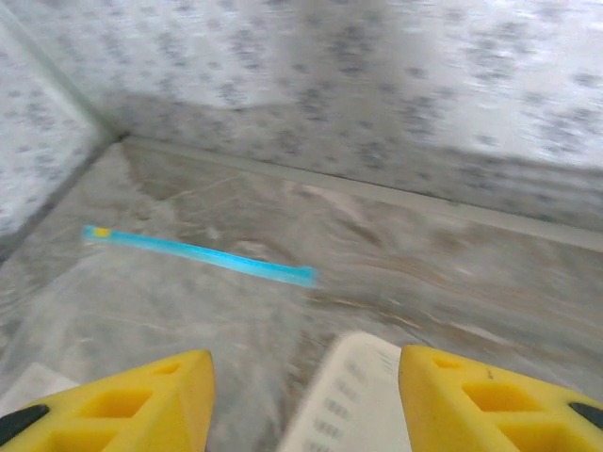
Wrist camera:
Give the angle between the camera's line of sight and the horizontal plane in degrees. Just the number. 51
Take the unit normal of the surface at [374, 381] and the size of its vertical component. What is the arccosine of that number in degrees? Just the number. 3
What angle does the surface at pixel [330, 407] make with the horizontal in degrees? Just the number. 86
